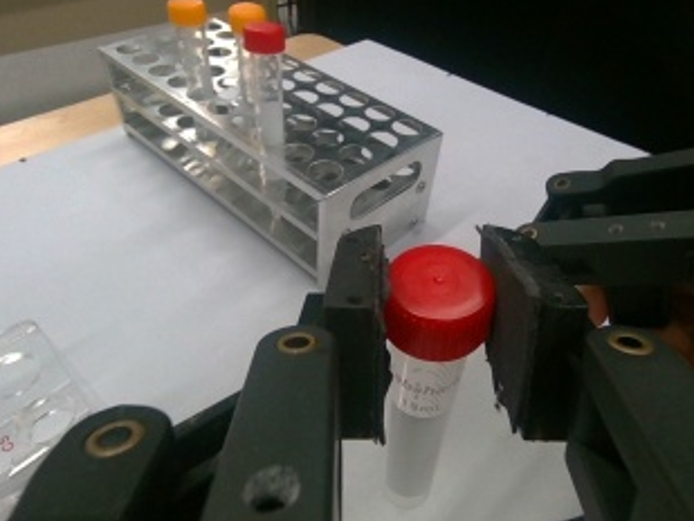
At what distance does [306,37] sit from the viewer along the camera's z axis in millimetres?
653

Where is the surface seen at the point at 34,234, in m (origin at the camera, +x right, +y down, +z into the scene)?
(-0.201, -0.017, 0.329)

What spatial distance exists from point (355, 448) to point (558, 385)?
0.171m

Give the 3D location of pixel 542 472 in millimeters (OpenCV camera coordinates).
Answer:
(92, 100, 222)

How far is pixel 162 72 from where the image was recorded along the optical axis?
351mm

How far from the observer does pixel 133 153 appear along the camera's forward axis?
39.9 centimetres

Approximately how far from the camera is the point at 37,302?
289 mm

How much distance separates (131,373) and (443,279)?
216 mm

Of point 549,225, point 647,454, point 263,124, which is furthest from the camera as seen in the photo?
point 263,124

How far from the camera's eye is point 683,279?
0.406ft

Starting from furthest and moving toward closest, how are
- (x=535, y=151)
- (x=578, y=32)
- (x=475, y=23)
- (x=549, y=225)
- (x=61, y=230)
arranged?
(x=475, y=23) > (x=578, y=32) > (x=535, y=151) > (x=61, y=230) > (x=549, y=225)

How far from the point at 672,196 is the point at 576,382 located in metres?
0.092

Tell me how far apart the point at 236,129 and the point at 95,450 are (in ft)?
0.862

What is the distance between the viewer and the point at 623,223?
0.128 m

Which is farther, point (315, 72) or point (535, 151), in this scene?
point (535, 151)

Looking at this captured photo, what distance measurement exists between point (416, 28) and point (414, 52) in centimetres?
6.3

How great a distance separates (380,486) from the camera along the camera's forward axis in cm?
21.7

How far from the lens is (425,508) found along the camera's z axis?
0.211 m

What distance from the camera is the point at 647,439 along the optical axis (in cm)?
5.0

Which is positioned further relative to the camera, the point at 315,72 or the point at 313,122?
the point at 315,72

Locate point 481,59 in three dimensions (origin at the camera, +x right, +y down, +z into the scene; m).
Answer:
(0.323, -0.480, 1.140)

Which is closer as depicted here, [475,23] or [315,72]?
[315,72]

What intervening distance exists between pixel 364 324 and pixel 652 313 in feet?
0.346
